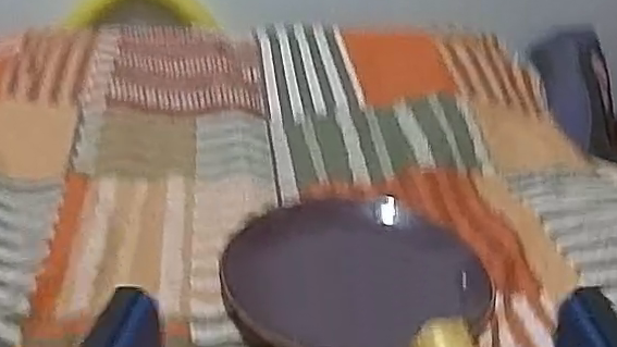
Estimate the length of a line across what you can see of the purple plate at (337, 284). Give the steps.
Physical span ~ 19.2 cm
Edges: (222, 290), (490, 281)
Span in pixels = sqrt((490 - 222)**2 + (290 - 281)**2) = 268 px
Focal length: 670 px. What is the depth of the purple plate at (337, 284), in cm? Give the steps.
Depth = focal length * physical span / span in pixels = 670 * 19.2 / 268 = 48.0 cm
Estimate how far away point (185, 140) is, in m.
0.646
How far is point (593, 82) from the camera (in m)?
1.612
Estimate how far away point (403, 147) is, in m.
0.658
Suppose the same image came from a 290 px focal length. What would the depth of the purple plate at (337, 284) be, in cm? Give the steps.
Depth = focal length * physical span / span in pixels = 290 * 19.2 / 268 = 20.8 cm
